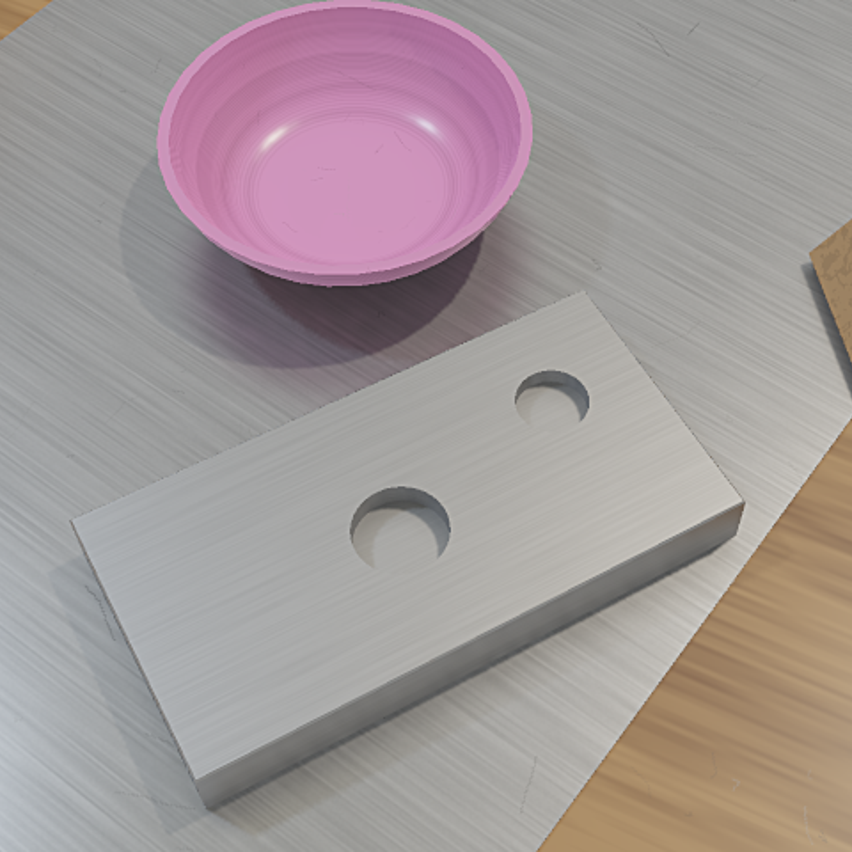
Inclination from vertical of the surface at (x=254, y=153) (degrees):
63
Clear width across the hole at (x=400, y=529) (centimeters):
2.3
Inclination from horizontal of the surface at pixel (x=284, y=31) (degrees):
69
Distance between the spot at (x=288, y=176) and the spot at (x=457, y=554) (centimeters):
13.4
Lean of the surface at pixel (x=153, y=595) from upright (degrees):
90
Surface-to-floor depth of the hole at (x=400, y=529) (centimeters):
0.7
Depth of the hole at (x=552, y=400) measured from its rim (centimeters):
0.5
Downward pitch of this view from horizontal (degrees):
57
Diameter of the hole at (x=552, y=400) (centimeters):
1.8
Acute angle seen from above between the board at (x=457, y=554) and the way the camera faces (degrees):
64
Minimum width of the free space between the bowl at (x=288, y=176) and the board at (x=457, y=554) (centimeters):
2.2
